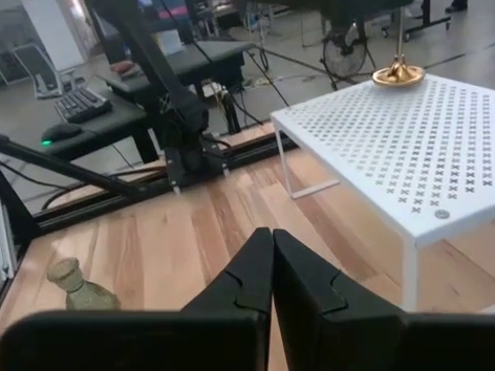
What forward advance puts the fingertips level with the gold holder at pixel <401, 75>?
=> The gold holder at pixel <401, 75>: 0.393 metres.
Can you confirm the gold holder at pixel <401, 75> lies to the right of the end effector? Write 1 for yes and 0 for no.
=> 1
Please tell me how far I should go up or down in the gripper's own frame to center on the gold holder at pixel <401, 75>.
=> 0.032 metres up in the wrist view.
